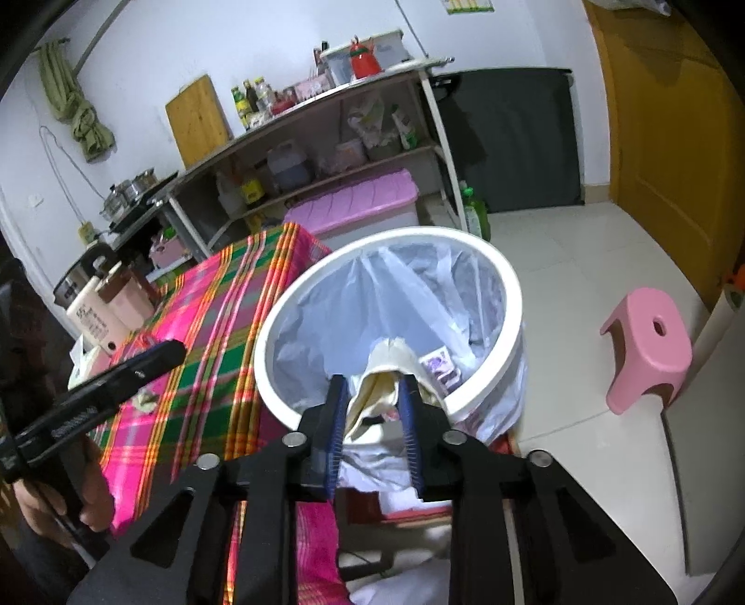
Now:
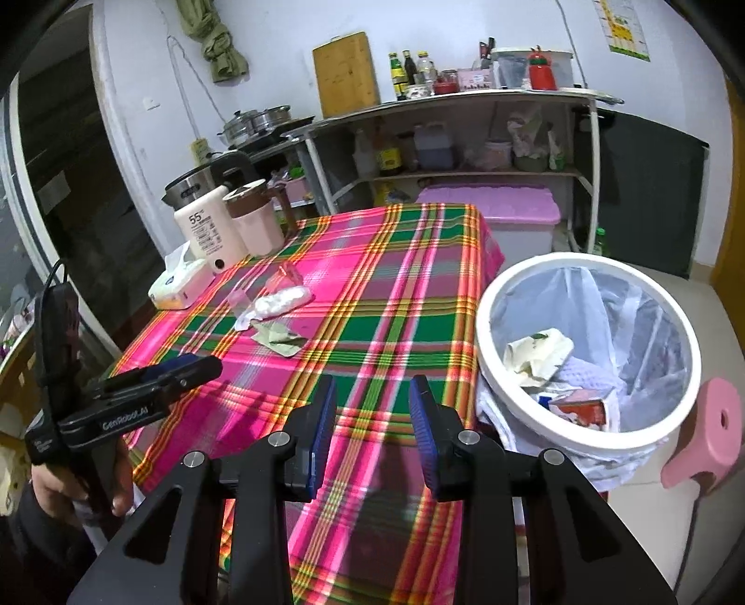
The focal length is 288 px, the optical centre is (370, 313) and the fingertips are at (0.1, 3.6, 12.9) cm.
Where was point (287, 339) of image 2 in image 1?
[149, 399]
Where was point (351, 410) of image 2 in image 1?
[181, 443]
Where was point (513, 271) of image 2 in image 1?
[302, 279]
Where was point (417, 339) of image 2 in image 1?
[220, 373]
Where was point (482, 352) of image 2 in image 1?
[255, 372]
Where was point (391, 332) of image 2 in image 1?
[205, 372]
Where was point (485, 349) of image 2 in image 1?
[257, 371]
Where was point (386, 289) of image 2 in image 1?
[209, 333]
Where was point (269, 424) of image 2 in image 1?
[143, 468]
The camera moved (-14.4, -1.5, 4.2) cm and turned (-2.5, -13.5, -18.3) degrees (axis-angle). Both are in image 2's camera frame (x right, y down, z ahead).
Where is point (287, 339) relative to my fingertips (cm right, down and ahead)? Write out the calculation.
Same point in image 1: (149, 399)
Lens distortion: too large to triangulate
Depth ≈ 29.5 cm
Right of the camera ≈ -8.7 cm
Down from the camera ≈ 2.8 cm
Offset = (right, down, depth) − fingertips = (-8.7, 2.8, 29.5) − (0.1, 3.6, 12.9) = (-8.8, -0.8, 16.6) cm
Is that point where the fingertips would close? no
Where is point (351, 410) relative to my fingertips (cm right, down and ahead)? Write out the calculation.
Same point in image 1: (181, 443)
Lens distortion: too large to triangulate
Depth ≈ 21.8 cm
Right of the camera ≈ -1.5 cm
Down from the camera ≈ 7.7 cm
Offset = (right, down, depth) − fingertips = (-1.5, 7.7, 21.8) − (0.1, 3.6, 12.9) = (-1.6, 4.1, 8.9) cm
Is that point where the fingertips would close? no
